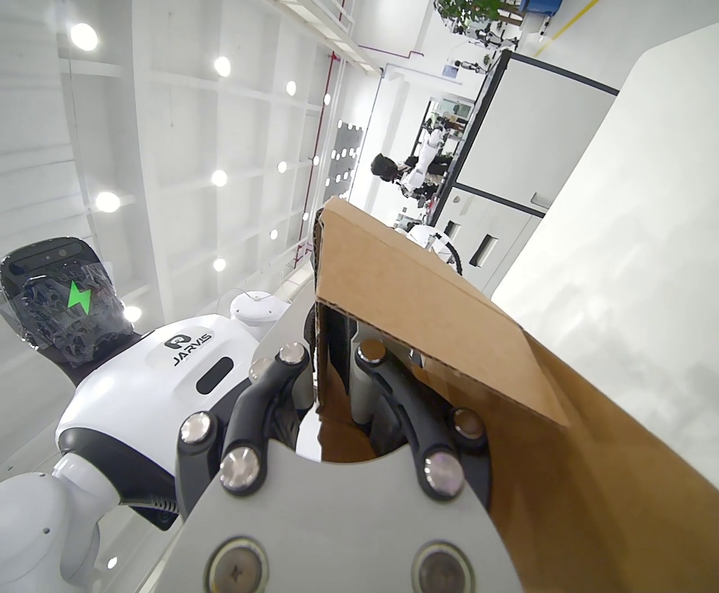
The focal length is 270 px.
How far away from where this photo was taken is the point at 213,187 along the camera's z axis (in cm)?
419.6

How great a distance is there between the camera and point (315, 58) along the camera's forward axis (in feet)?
16.299

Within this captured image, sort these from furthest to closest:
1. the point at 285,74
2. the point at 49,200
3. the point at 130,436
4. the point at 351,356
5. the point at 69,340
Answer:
the point at 285,74, the point at 49,200, the point at 69,340, the point at 130,436, the point at 351,356

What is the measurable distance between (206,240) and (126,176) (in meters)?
1.424

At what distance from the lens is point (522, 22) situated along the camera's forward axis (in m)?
3.072

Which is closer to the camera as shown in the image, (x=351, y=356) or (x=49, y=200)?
(x=351, y=356)

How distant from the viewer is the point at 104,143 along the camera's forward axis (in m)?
2.932

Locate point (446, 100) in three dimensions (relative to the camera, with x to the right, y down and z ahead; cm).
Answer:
(188.3, -355.1, 483.4)

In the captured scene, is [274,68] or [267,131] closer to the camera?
[274,68]

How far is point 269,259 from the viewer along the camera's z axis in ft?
19.904

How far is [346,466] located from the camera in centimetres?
6.2

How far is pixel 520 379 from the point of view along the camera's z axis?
86mm

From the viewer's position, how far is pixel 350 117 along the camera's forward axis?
5.988m

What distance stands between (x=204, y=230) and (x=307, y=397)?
4.911 meters

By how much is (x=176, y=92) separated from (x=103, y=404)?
419.1 cm

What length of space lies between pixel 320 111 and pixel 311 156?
0.947m

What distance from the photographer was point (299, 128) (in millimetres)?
5269

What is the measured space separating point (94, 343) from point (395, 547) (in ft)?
1.873

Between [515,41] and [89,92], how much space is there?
5.349 metres

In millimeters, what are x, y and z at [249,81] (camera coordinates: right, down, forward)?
(-1456, -3167, 3934)

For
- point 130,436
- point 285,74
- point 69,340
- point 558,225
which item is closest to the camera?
point 130,436

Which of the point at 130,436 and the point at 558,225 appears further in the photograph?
the point at 558,225

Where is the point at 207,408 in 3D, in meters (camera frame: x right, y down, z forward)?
(-0.185, 0.159, 0.360)
